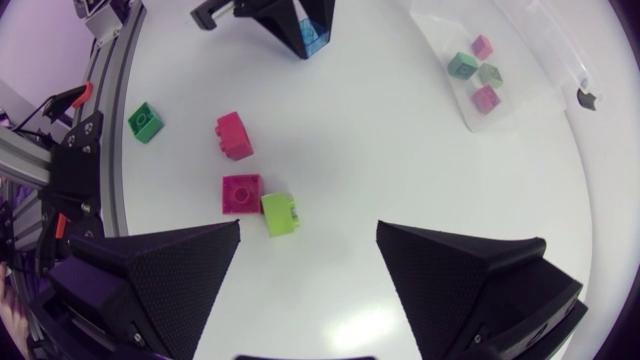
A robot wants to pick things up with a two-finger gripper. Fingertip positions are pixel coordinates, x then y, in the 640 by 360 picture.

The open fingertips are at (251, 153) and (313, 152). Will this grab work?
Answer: No

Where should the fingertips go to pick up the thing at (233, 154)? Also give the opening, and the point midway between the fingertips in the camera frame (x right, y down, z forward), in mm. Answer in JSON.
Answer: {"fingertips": [[213, 151], [258, 132]], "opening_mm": 47, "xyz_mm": [-70, -25, 202]}

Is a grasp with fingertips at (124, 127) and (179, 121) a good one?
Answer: Yes

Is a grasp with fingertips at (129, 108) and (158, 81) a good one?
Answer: No

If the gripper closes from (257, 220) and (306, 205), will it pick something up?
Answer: Yes

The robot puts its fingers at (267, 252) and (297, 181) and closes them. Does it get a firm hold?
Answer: Yes

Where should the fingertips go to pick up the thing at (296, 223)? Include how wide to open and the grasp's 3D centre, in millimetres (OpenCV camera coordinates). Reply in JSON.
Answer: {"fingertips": [[256, 221], [309, 209]], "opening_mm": 46, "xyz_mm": [-24, 40, 187]}

